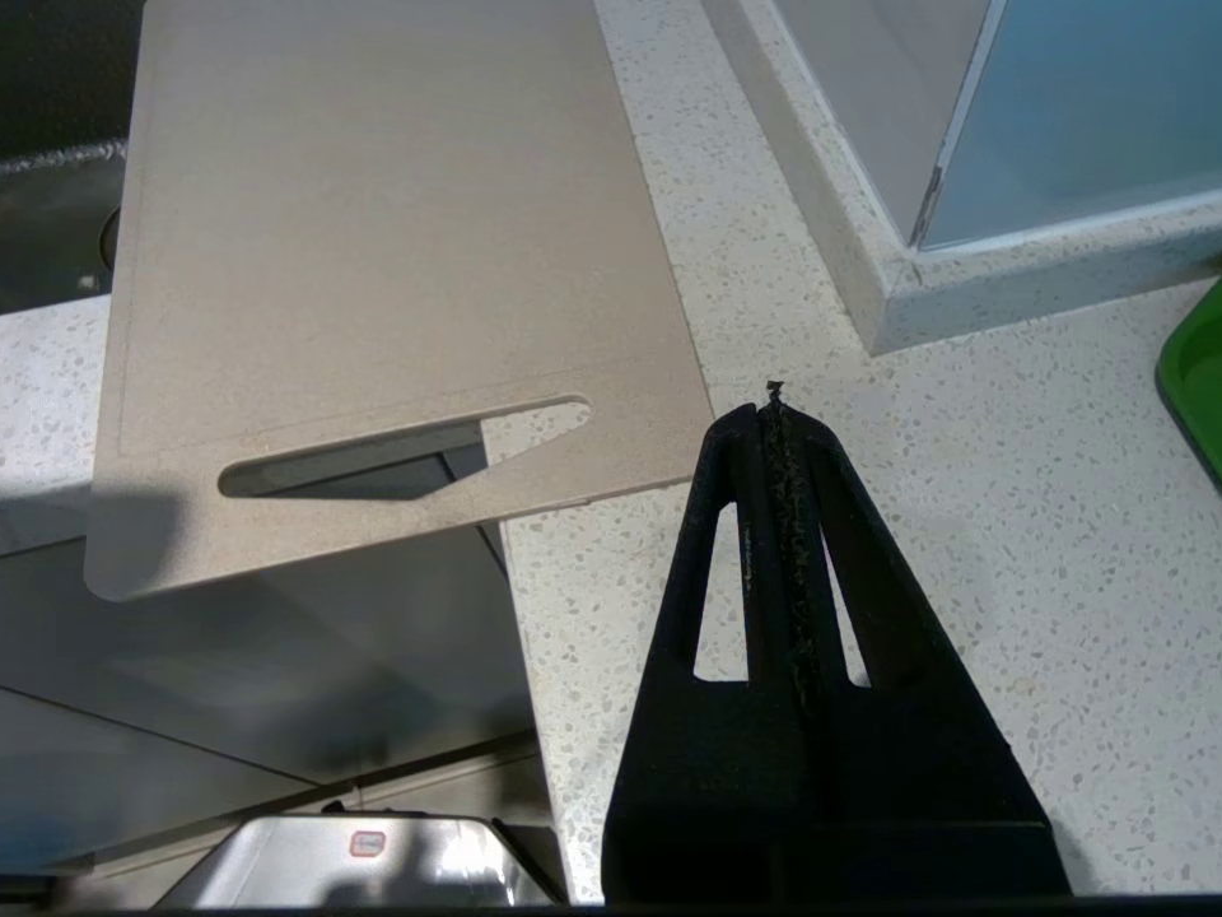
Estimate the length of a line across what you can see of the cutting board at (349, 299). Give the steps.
Real size ≈ 26.6 cm
Endpoints: (113, 299), (677, 299)
Size in the image = 677 - 113 = 564 px
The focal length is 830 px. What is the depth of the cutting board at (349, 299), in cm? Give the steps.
Distance from the camera = focal length × real size / size in the image = 830 × 26.6 / 564 = 39.1 cm
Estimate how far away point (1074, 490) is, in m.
0.34
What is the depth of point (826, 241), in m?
0.38
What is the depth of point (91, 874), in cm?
103.7
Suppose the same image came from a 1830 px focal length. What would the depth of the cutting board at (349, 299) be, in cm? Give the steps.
Distance from the camera = focal length × real size / size in the image = 1830 × 26.6 / 564 = 86.3 cm
